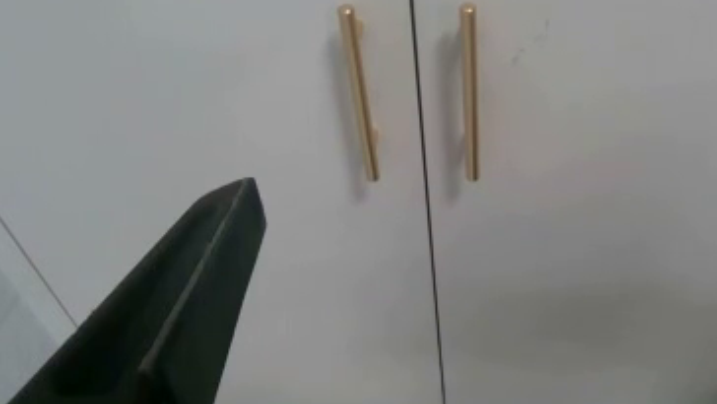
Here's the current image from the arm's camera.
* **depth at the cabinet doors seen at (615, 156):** 49.4 centimetres
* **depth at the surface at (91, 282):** 65.6 centimetres
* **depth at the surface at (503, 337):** 66.4 centimetres
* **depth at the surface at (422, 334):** 67.0 centimetres
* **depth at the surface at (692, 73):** 43.8 centimetres
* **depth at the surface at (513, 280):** 60.4 centimetres
